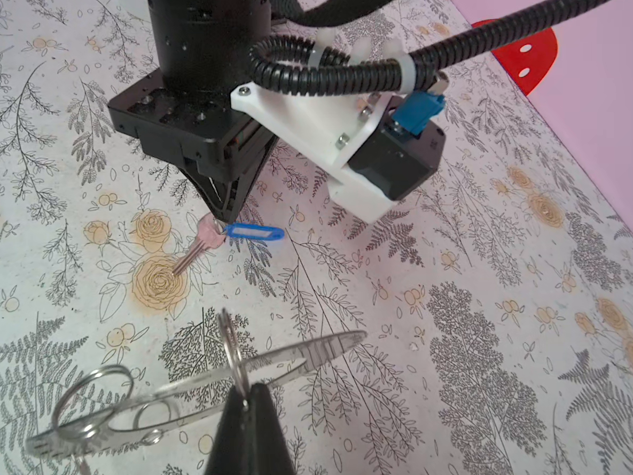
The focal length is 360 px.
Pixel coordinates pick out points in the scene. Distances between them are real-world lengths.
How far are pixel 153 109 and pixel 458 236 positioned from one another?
307 millimetres

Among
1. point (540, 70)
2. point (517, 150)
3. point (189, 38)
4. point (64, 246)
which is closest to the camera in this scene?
point (189, 38)

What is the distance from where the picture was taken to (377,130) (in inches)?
6.05

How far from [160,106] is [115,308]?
0.447 ft

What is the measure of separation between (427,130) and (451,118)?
332 millimetres

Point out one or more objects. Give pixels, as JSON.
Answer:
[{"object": "small wire split ring", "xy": [230, 344]}, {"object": "keyring", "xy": [297, 353]}]

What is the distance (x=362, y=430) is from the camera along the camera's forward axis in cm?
25.9

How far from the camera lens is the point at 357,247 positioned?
1.059ft

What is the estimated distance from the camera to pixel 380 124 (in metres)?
0.155

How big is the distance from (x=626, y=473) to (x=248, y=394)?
1.178ft

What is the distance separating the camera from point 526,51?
58.4 cm

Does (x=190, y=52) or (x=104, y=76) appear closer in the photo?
(x=190, y=52)

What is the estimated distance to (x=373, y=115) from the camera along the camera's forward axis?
0.505ft

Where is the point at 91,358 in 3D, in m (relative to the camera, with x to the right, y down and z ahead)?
(-0.138, 0.070, 0.206)

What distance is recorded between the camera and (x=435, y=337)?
31.4 cm

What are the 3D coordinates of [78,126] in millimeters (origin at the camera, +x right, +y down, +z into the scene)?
(-198, -86, 263)

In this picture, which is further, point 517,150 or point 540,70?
point 540,70

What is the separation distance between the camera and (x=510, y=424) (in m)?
0.307
